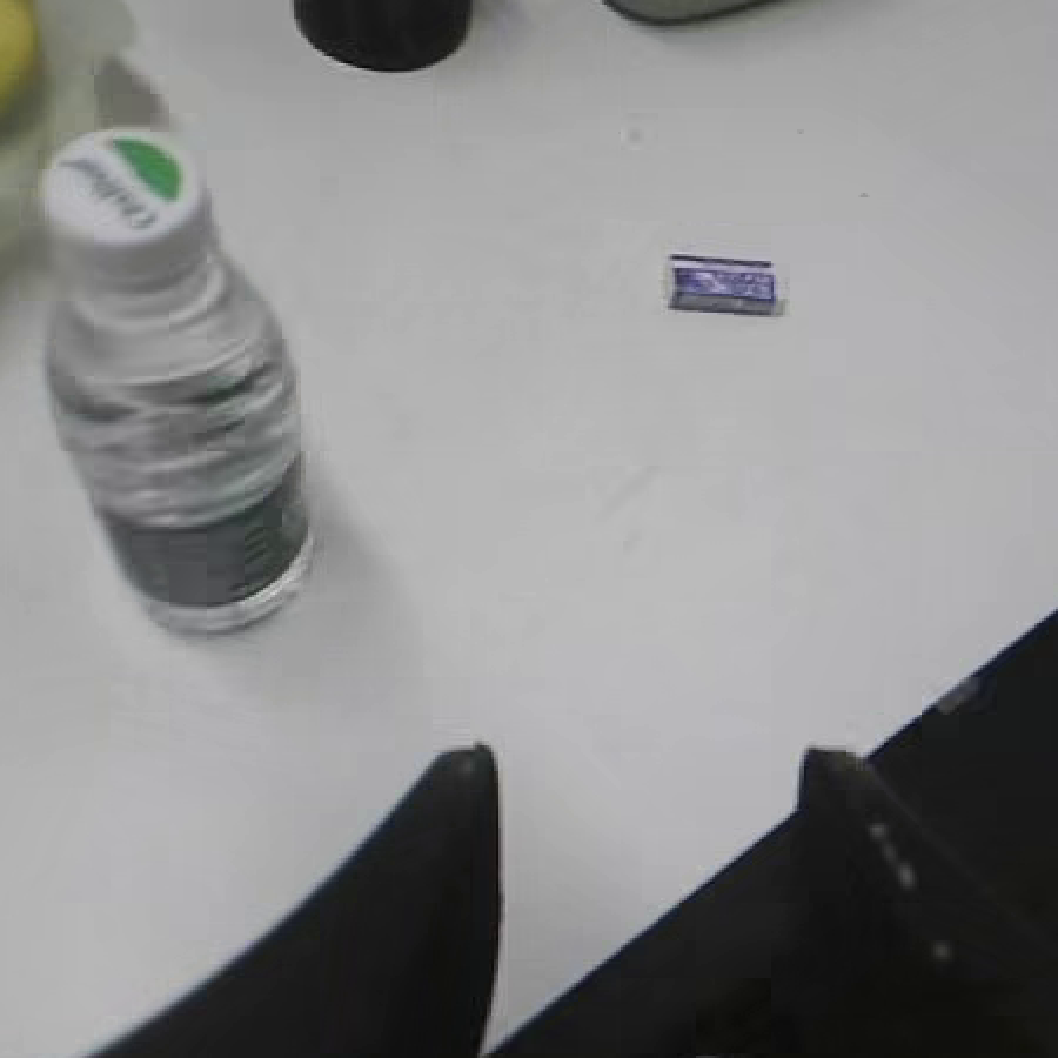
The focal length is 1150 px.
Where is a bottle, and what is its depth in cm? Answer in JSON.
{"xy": [168, 365], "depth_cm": 25.6}
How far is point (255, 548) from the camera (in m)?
0.319
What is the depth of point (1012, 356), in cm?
47.5
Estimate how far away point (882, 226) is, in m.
0.497
